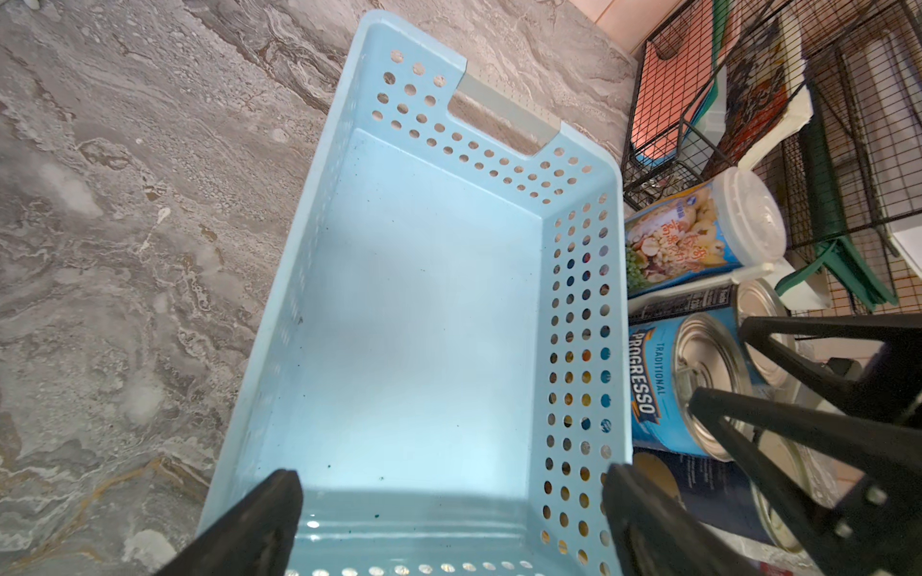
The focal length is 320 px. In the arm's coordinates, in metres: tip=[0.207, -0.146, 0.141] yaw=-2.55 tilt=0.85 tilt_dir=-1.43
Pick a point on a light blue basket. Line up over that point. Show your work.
Light blue basket: pixel (443, 416)
Where the gripper would land: (364, 430)
Gap right in the picture: about 0.055 m
Gap up in the picture: about 0.005 m
Picture right, in the arm's axes = (cos(yaw), sin(yaw)) = (cos(-2.55), sin(-2.55)) = (-0.830, -0.558)
Picture up, in the arm's axes = (-sin(yaw), cos(yaw)) = (0.558, -0.830)
Move = gap right * picture right + gap up * picture up = 0.055 * (-0.830, -0.558) + 0.005 * (0.558, -0.830) = (-0.043, -0.035) m
New position = tip + move = (0.207, -0.146) + (-0.043, -0.035) = (0.164, -0.181) m
Distance to move = sqrt((-0.043)^2 + (-0.035)^2) = 0.055 m
Lined up before the move (within 0.02 m)? 0.055 >= 0.02, so no
